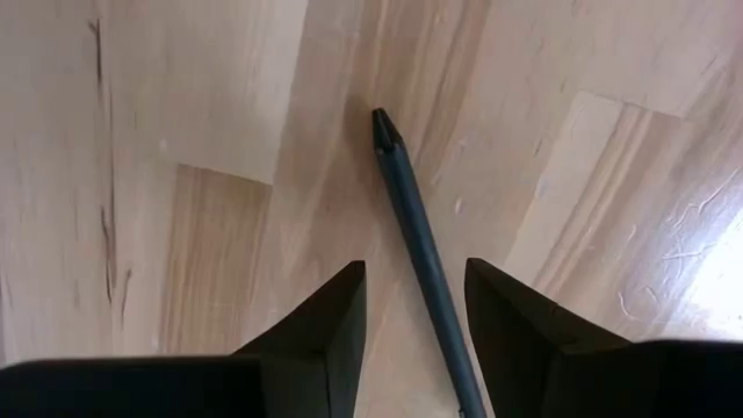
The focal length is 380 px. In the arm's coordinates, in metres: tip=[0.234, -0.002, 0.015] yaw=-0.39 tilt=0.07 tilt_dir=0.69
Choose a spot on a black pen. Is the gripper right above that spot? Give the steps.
Black pen: at (419, 251)
Going straight down, the gripper lands at: (406, 243)
Offset right in the image: about 0.004 m
Offset up in the image: about -0.003 m
Image right, in the arm's axes = (cos(yaw), sin(yaw)) = (cos(-0.39), sin(-0.39)) = (0.925, -0.380)
Image up, in the arm's axes = (-sin(yaw), cos(yaw)) = (0.380, 0.925)
Move = offset right * image right + offset up * image up = 0.004 * (0.925, -0.380) + (-0.003) * (0.380, 0.925) = (0.003, -0.004) m
Goal = tip + move = (0.234, -0.002) + (0.003, -0.004) = (0.237, -0.006) m
Length of the move = sqrt(0.003^2 + (-0.004)^2) = 0.005 m
Lined up (within 0.02 m)? 0.005 < 0.02, so yes
